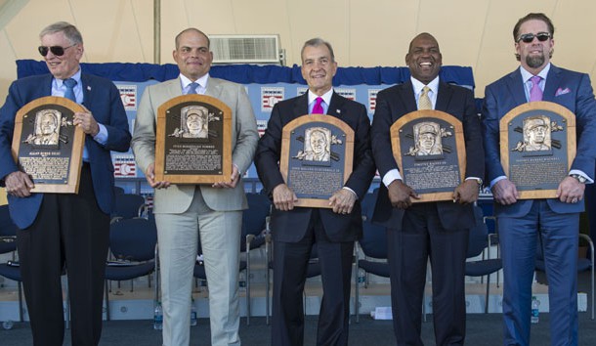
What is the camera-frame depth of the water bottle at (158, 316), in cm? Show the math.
Opposite edges: (158, 302), (157, 330)
True size parallel to the image plane ≈ 24.8 cm
Size in the image = √((158 − 157)² + (330 − 302)²) = 28 px
Focal length ≈ 670 px
Distance = focal length × true size / size in the image = 670 × 24.8 / 28 = 593.4 cm
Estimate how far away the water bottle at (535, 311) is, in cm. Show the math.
Opposite edges: (535, 296), (534, 323)
True size parallel to the image plane ≈ 25.5 cm
Size in the image = √((535 − 534)² + (323 − 296)²) = 27 px
Distance = focal length × true size / size in the image = 670 × 25.5 / 27 = 632.8 cm
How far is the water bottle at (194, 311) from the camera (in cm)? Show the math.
Opposite edges: (193, 299), (193, 326)
True size parallel to the image plane ≈ 24.8 cm
Size in the image = 326 − 299 = 27 px
Distance = focal length × true size / size in the image = 670 × 24.8 / 27 = 615.4 cm
